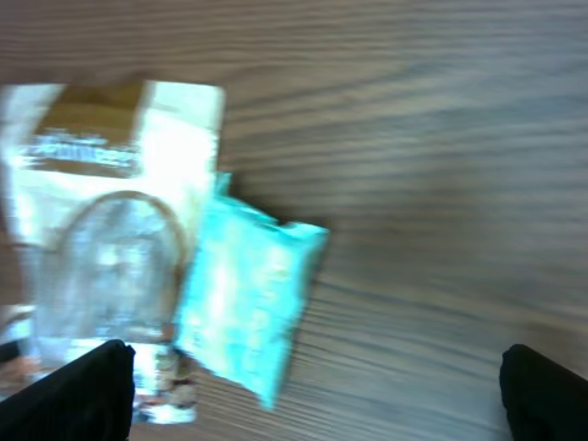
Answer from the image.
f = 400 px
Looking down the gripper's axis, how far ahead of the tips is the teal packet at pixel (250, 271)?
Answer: About 106 millimeters, forward only.
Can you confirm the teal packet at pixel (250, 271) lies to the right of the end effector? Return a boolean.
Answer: false
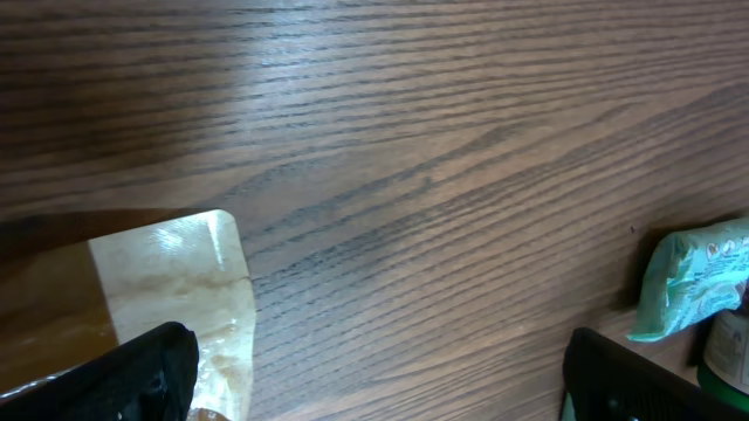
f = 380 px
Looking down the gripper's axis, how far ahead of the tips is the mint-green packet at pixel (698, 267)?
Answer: About 119 millimeters, forward only.
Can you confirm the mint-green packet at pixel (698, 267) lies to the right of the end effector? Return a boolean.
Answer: true
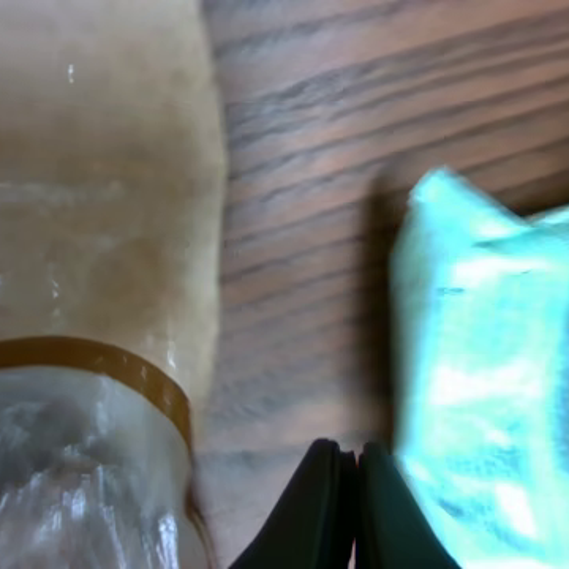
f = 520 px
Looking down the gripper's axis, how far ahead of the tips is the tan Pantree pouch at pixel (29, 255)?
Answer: About 11 millimeters, forward only.
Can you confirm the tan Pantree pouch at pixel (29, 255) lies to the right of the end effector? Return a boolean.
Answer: false
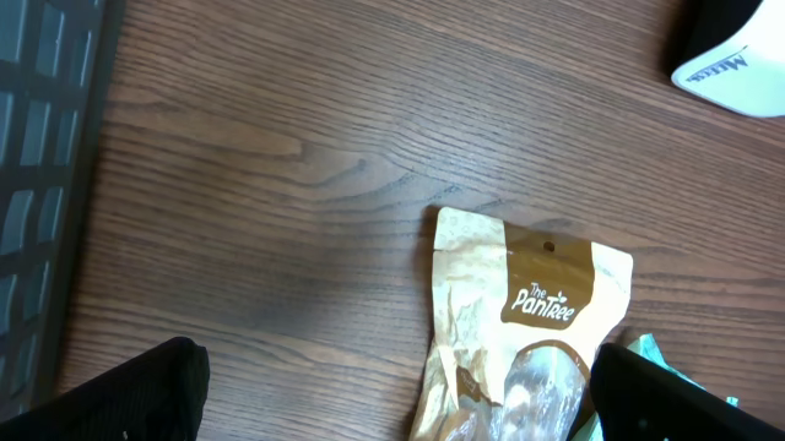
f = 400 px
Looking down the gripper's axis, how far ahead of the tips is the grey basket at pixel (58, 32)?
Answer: About 105 millimeters, forward only.
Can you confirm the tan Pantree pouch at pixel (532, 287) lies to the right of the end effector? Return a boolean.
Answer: true
